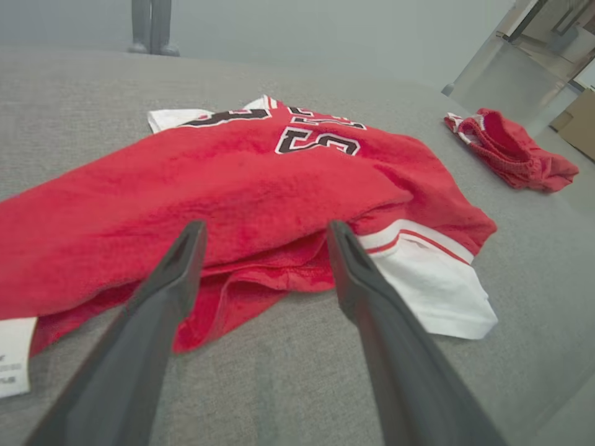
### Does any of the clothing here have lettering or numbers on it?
Yes, there are black characters with white outlines on it.

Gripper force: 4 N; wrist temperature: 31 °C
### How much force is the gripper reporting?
4 N

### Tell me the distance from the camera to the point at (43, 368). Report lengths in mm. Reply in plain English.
About 132 mm from the camera.

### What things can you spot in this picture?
I can see a red and white garment with black lettering, a smaller bundle of red cloth, a grey surface, two dark gripper fingers and part of a brown, cardboard-like object at the right edge.

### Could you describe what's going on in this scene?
A red and white garment lies loosely spread on a grey surface, with a smaller crumpled red cloth further back on the right. Two dark gripper fingers reach in from the bottom, out of focus, on either side of the garment's near edge.

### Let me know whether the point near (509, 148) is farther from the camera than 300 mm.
yes

